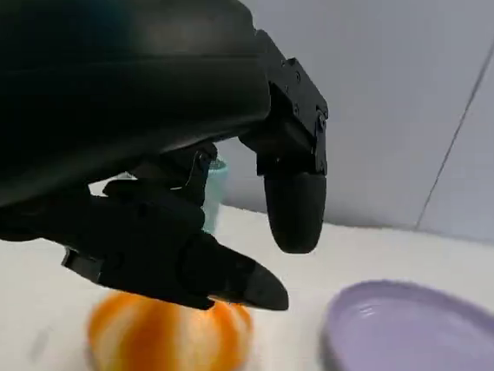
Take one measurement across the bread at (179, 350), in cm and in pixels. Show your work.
Physical size ≈ 10.9 cm
Opposite edges: (87, 342), (248, 356)
Size in pixels = sqrt((248 - 87)^2 + (356 - 342)^2) = 162 px
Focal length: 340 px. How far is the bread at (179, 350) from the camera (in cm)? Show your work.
Distance from the camera = focal length * physical size / size in pixels = 340 * 10.9 / 162 = 22.9 cm
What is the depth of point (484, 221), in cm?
61.9
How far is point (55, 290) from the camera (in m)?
0.264
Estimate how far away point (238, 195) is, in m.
0.585
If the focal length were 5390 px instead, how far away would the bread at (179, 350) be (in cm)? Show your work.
Distance from the camera = focal length * physical size / size in pixels = 5390 * 10.9 / 162 = 362.7 cm
